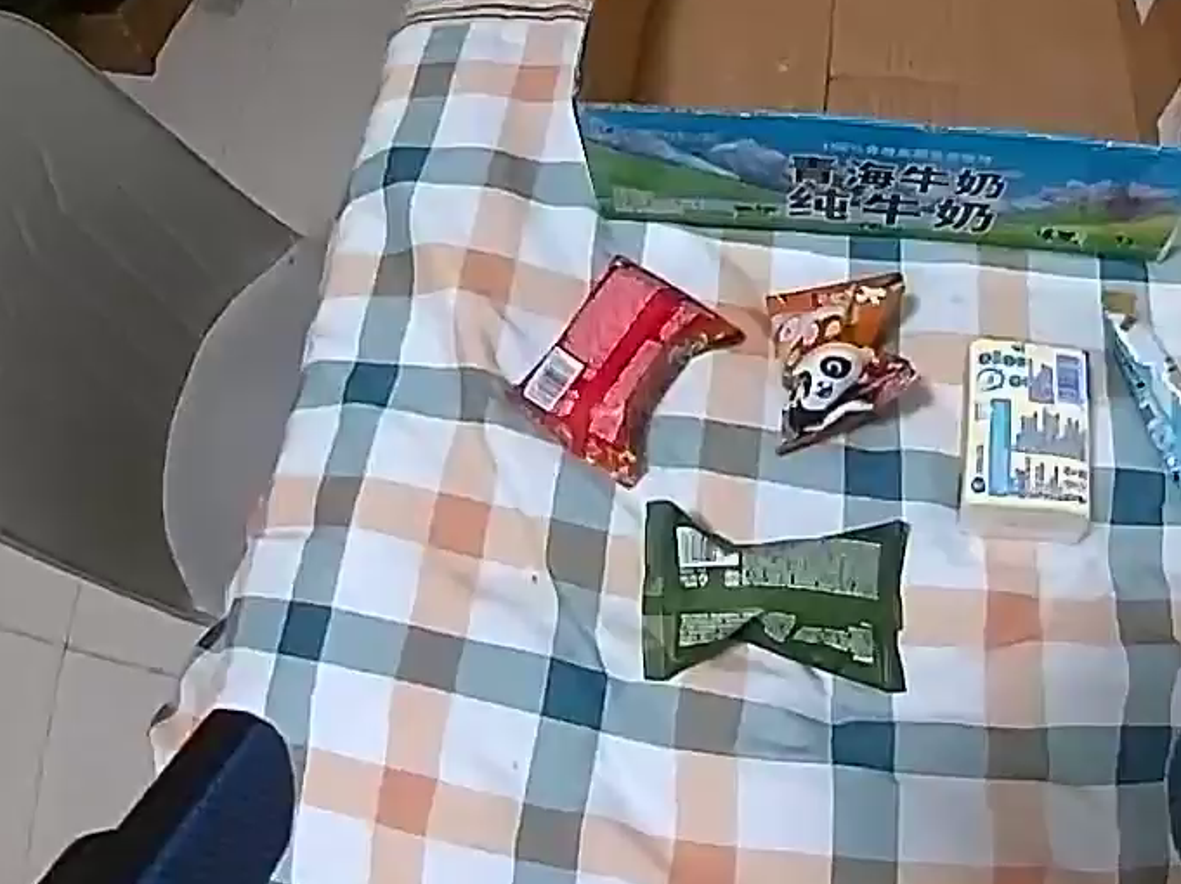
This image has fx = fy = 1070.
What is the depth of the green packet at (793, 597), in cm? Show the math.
True size: about 11.9 cm
Endpoints: (644, 590), (900, 603)
Size in the image = sqrt((900 - 644)^2 + (603 - 590)^2) = 256 px
Depth = focal length * true size / size in the image = 1070 * 11.9 / 256 = 49.7 cm
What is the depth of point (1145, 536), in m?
0.512
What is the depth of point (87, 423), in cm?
77.6
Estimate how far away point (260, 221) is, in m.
0.930
